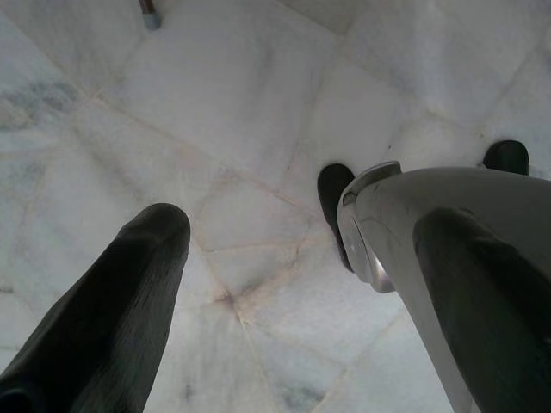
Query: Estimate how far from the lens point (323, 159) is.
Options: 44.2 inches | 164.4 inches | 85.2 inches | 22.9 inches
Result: 22.9 inches
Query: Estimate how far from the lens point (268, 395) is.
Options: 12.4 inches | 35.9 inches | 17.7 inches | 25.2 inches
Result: 25.2 inches
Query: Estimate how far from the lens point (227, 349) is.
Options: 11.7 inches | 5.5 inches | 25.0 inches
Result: 25.0 inches
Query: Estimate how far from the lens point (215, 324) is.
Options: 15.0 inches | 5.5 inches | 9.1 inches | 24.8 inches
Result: 24.8 inches
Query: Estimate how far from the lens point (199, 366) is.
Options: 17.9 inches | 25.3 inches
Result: 25.3 inches
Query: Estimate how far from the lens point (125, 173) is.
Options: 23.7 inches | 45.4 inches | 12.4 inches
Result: 23.7 inches
